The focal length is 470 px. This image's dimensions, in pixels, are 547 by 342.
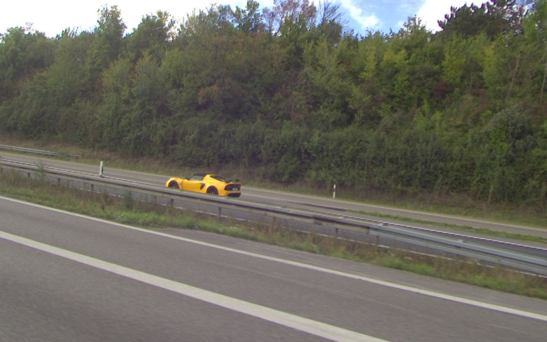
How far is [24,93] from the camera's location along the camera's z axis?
52.2 metres

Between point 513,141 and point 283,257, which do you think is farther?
point 513,141

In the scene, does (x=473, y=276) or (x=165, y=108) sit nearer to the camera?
(x=473, y=276)

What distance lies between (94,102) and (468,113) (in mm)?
38916

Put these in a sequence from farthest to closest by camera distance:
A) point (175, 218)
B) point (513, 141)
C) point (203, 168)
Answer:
point (203, 168)
point (513, 141)
point (175, 218)

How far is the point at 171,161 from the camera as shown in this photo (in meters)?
42.7

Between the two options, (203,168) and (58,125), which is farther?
(58,125)

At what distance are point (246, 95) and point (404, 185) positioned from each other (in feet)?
55.6

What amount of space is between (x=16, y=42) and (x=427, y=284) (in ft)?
261

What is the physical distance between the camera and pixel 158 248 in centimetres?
867

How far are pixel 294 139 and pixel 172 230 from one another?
29570 mm

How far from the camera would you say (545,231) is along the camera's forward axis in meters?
26.4

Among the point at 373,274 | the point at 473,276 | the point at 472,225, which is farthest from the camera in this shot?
the point at 472,225

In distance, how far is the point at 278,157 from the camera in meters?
39.2

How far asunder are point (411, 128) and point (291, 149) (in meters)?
9.78

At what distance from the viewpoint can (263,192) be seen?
3101 centimetres

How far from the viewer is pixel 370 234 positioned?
42.6 ft

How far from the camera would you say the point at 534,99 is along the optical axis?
1590 inches

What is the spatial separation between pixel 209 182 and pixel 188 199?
7142 millimetres

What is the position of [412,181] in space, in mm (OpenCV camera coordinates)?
(10151, 774, 36044)

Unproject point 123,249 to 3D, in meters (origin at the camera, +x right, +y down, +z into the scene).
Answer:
(-2.61, 1.30, 7.94)

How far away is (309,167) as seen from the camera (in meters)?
39.3

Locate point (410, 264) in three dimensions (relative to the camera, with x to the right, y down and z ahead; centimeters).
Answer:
(288, 191, 1036)
